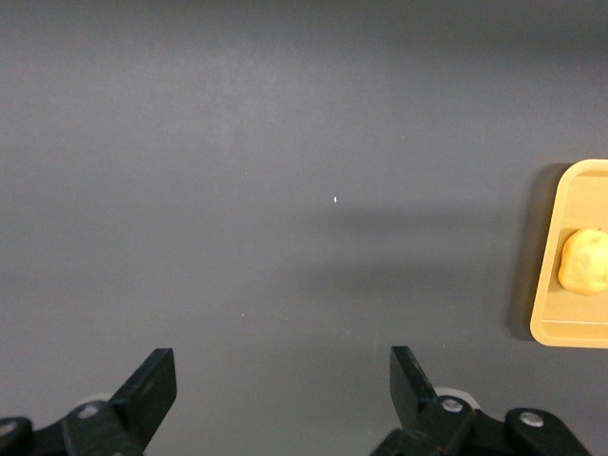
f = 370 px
Taking 20 cm as the threshold, is the potato at <585, 261> beyond it from the camera? Reply YES or NO.
=> YES.
How far apart are the tray at <551, 257> and the spot at <20, 89> in real space, point to point?
=> I get 74.4 cm.
Checking: how far is the tray at <551, 257> from my camera right now?
=> 49.9 cm or so.
The spot at <594, 137> closer than 20 cm to the lens? Reply YES or NO.
=> NO.
How far off is the spot at <294, 287> from whoever took this picture?
=> About 53.8 cm from the camera.
Tell me the distance from the viewpoint to the spot at <20, 89>.
=> Depth: 47.8 cm.
